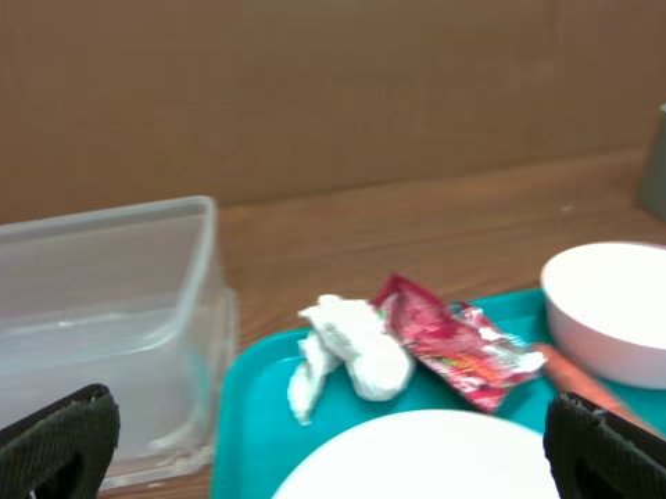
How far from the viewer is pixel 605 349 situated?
271 mm

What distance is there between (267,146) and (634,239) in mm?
430

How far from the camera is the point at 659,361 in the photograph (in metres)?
0.256

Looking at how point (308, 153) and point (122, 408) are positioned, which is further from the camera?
point (308, 153)

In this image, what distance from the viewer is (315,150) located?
1.959 ft

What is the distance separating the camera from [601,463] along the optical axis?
3.01 inches

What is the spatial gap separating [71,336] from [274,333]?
0.183 m

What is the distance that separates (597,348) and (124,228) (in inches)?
14.09

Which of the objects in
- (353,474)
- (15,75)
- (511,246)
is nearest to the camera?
(353,474)

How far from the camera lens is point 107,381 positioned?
23.0 centimetres

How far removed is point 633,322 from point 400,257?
0.205 m

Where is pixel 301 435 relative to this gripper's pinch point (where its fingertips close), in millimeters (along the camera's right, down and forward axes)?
(-19, 83, 186)

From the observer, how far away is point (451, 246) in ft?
1.518

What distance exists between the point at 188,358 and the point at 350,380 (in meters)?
0.120

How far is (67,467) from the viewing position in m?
0.079

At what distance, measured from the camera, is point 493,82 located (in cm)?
57.4

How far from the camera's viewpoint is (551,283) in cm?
32.5

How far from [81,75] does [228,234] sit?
0.260 metres

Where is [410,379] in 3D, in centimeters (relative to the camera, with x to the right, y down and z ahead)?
(5.3, 8.9, 30.9)

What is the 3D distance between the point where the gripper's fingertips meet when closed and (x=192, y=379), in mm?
181

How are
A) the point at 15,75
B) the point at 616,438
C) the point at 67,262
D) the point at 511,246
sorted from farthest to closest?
1. the point at 15,75
2. the point at 511,246
3. the point at 67,262
4. the point at 616,438

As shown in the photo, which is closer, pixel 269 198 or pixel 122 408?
pixel 122 408

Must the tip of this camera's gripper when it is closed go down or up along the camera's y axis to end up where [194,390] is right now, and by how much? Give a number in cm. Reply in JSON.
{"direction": "down", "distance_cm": 4.7}

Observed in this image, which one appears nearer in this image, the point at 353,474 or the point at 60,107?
the point at 353,474

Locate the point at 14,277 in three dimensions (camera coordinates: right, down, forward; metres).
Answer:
(-0.275, 0.025, 0.385)

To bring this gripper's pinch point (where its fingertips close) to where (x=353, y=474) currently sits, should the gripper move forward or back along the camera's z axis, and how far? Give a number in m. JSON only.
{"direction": "forward", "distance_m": 0.148}

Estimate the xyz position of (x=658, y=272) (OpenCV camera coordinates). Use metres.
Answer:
(0.239, 0.017, 0.328)
